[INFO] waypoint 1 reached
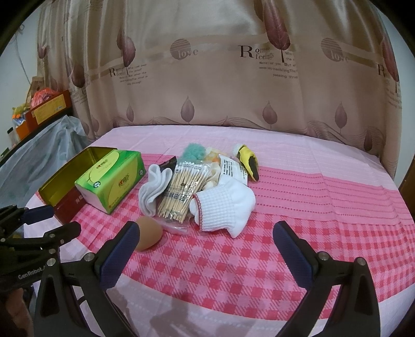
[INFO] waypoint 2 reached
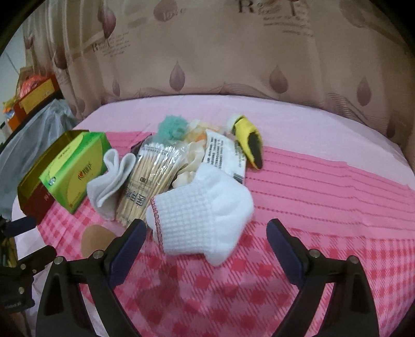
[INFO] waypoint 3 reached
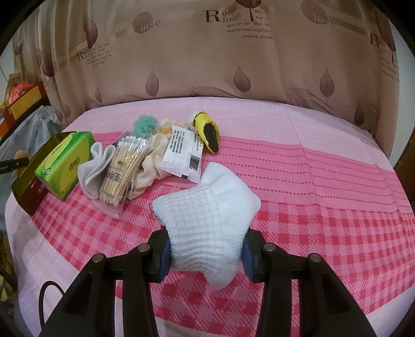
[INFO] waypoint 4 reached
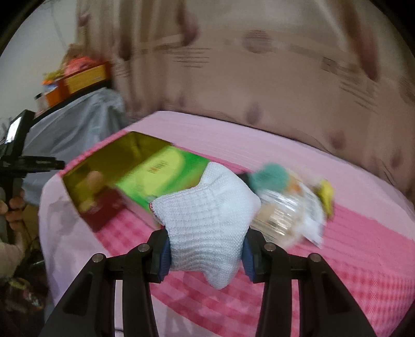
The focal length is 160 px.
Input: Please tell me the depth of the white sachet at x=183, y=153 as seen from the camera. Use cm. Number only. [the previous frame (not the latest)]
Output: 22.4
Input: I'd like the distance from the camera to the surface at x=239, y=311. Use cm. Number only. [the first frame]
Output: 13.1
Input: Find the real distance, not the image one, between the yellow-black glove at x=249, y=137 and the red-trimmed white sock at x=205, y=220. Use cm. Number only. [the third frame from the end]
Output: 12.3
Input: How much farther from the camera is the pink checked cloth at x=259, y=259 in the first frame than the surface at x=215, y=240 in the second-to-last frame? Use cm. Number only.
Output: 8.8
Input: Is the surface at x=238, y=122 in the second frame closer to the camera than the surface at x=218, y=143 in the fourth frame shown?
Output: yes
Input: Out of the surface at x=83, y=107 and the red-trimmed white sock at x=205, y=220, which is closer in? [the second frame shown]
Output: red-trimmed white sock at x=205, y=220
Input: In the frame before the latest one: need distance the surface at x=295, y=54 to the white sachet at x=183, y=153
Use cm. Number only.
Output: 39.7
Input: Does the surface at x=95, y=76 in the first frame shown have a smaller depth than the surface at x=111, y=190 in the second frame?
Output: no
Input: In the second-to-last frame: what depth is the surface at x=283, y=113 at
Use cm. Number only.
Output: 35.8
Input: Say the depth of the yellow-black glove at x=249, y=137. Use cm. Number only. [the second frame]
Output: 19.6
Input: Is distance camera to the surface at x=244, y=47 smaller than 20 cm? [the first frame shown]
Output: no
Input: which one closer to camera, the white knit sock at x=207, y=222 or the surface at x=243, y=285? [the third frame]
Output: white knit sock at x=207, y=222
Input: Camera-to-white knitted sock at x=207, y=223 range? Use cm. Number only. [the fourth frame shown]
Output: 10.1
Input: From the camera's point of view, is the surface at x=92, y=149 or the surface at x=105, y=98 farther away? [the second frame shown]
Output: surface at x=105, y=98
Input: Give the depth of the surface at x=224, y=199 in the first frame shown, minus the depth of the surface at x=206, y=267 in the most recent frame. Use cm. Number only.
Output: 12.4
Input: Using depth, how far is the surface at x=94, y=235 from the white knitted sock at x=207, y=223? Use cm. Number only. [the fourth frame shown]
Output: 23.6
